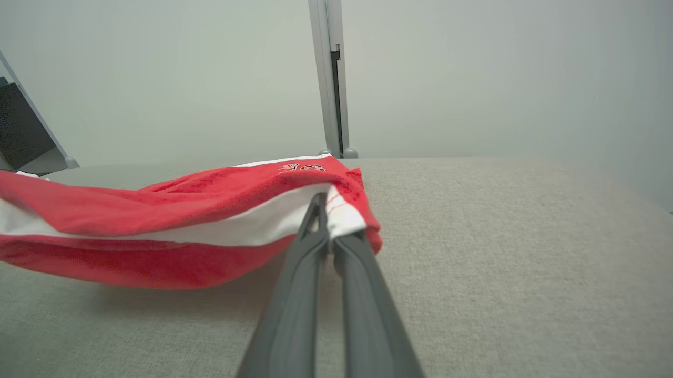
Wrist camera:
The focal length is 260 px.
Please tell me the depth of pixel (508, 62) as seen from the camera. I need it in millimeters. Pixel (508, 62) is at a depth of 531 mm.
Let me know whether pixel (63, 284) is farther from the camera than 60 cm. No.
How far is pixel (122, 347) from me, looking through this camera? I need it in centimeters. In camera coordinates, pixel (122, 347) has a depth of 18.3 cm.
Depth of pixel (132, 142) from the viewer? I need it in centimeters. Looking through the camera, pixel (132, 142) is about 82.5 cm away.
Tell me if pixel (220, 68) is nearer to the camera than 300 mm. No.
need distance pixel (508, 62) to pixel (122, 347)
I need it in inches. The direct distance between pixel (508, 62) and pixel (122, 347) works out to 29.0 in.
